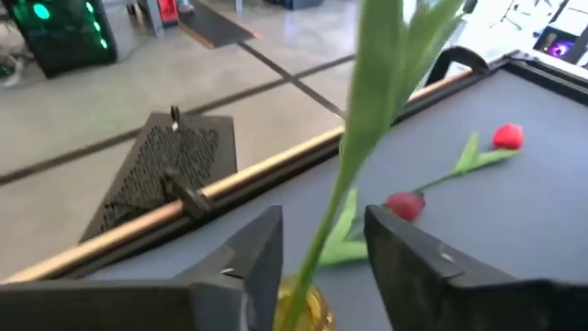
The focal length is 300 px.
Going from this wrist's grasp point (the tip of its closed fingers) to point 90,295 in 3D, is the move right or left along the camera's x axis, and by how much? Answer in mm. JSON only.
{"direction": "left", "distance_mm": 35}

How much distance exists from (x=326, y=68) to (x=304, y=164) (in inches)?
81.73

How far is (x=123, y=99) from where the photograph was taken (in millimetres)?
1808

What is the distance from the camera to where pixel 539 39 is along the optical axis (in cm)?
213.0

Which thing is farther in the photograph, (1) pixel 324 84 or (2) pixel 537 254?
(1) pixel 324 84

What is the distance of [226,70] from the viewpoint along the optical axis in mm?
2152

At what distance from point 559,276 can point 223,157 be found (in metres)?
0.669

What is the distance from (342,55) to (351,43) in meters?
0.291

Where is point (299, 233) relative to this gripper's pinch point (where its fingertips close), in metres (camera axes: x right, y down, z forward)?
(-0.008, 0.050, 0.209)

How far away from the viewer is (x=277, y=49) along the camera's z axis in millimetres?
2449

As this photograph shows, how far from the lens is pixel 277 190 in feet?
1.174

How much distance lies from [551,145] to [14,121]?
2255mm

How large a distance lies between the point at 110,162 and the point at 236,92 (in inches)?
34.04

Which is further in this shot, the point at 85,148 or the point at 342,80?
the point at 342,80

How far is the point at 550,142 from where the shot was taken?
0.472m

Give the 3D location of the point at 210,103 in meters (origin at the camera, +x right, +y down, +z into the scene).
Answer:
(-0.536, -0.405, 1.851)

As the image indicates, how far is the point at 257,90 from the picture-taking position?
6.537 feet

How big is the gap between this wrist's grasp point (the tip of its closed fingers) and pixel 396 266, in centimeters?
3.5

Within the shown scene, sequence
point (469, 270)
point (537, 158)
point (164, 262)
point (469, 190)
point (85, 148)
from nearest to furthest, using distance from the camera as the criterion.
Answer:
point (469, 270) < point (164, 262) < point (469, 190) < point (537, 158) < point (85, 148)

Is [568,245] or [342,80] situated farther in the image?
[342,80]

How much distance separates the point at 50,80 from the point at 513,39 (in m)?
4.108

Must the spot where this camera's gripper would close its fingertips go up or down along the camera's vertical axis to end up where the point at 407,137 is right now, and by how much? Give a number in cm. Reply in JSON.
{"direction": "up", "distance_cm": 6.6}

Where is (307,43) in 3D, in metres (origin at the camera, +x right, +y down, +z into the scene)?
(0.090, -1.087, 2.588)

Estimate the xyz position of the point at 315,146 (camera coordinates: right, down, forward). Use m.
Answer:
(0.025, -0.029, 0.400)

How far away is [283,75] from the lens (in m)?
2.164

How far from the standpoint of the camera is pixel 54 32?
1.813 m

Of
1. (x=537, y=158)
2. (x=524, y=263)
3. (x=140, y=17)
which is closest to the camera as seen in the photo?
(x=524, y=263)
